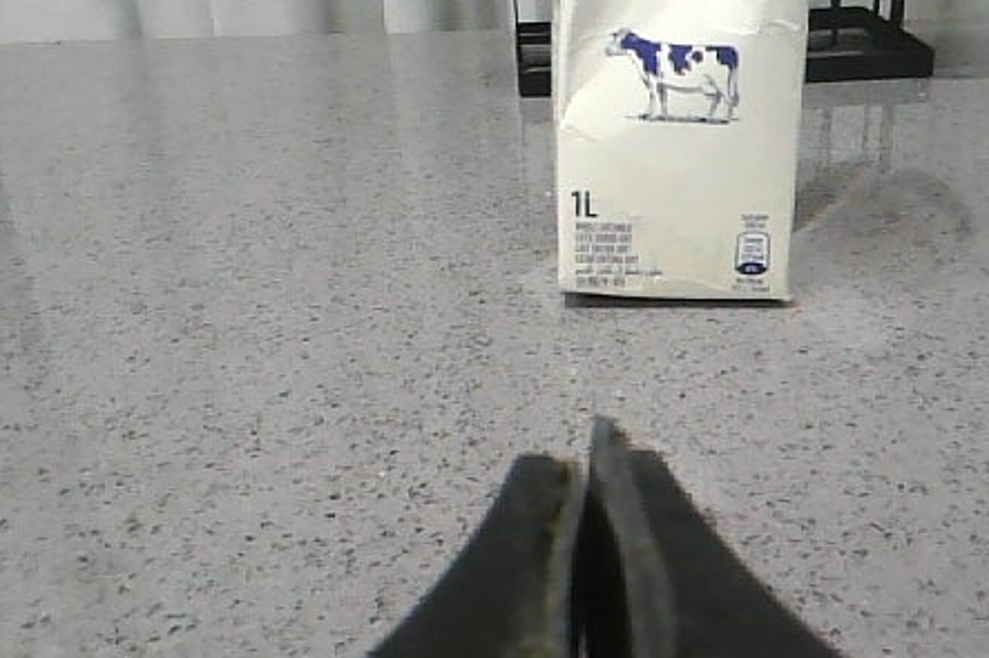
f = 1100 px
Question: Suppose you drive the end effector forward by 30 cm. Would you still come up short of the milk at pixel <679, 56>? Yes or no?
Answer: no

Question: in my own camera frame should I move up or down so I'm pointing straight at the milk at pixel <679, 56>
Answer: up

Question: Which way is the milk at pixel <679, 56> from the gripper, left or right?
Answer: right

